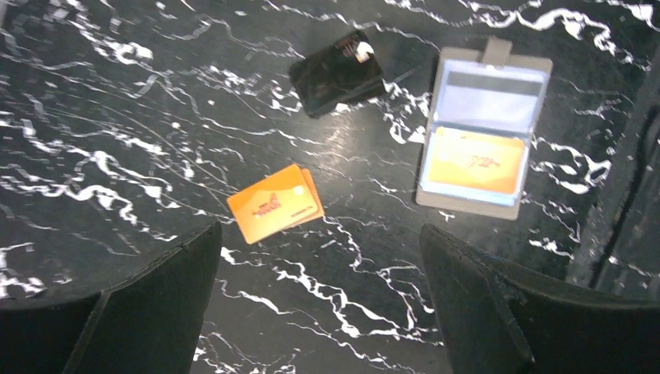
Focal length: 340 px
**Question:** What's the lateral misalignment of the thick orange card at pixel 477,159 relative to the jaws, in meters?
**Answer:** 0.154 to the right

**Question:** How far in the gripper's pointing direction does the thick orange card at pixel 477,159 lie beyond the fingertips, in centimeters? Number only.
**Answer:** 15.4

